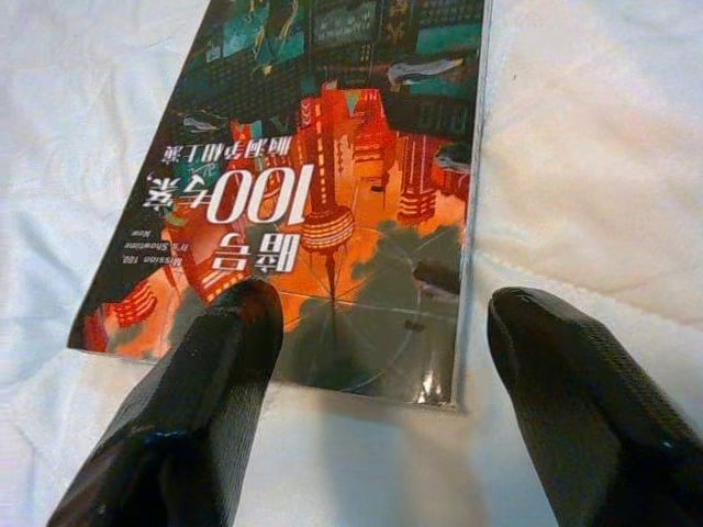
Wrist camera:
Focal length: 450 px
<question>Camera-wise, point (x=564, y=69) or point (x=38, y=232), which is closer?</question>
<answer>Point (x=564, y=69).</answer>
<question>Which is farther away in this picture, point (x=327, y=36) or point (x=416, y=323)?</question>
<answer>Point (x=327, y=36).</answer>
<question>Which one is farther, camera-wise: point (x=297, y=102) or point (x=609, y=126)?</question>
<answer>Point (x=297, y=102).</answer>
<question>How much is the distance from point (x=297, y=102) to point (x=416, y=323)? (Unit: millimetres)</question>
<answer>Around 105 mm.</answer>
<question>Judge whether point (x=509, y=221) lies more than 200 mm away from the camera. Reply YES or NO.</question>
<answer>NO.</answer>
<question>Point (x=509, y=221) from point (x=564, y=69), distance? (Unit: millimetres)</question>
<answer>Around 59 mm.</answer>
